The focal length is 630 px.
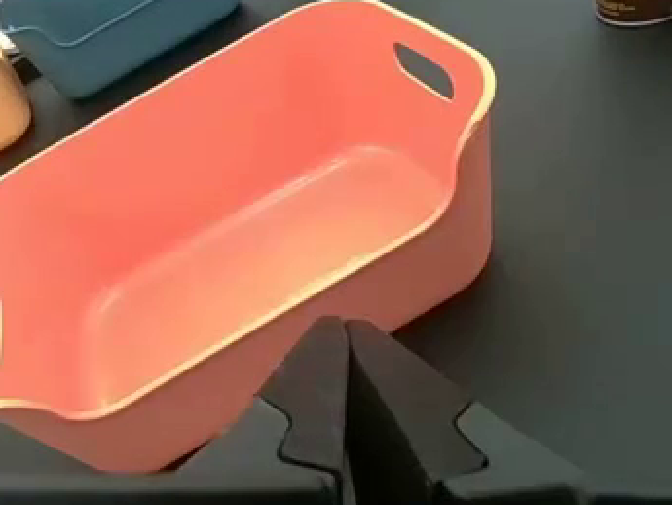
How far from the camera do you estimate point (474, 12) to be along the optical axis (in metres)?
0.399

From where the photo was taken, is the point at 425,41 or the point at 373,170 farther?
the point at 373,170

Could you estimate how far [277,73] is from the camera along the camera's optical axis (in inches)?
11.64

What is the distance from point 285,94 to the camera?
30.2cm

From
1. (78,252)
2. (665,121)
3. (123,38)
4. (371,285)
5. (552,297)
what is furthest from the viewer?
(123,38)

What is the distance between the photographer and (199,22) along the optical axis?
51.2 centimetres

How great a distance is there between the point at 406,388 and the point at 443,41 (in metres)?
0.180

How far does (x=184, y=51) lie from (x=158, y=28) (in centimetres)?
3.0

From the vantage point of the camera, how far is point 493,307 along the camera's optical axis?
23.8cm

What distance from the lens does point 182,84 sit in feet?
0.925

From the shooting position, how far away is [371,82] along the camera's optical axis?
0.975 ft

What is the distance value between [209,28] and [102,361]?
349 mm

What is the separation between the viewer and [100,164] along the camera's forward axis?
28.4 cm

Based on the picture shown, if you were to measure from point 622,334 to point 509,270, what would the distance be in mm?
48

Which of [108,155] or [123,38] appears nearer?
[108,155]

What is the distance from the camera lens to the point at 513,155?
29.3 cm

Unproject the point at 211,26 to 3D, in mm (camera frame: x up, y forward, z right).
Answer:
(195, 530, -108)

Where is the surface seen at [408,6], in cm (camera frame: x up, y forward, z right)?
(17.0, 43.5, 4.9)

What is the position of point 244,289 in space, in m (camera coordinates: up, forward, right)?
(-0.017, 0.285, -0.042)

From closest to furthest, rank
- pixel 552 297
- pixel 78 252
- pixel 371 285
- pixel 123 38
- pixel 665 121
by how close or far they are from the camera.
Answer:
1. pixel 371 285
2. pixel 552 297
3. pixel 665 121
4. pixel 78 252
5. pixel 123 38

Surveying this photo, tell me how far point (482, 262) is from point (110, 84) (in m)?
0.401

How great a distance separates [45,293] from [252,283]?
0.308 feet
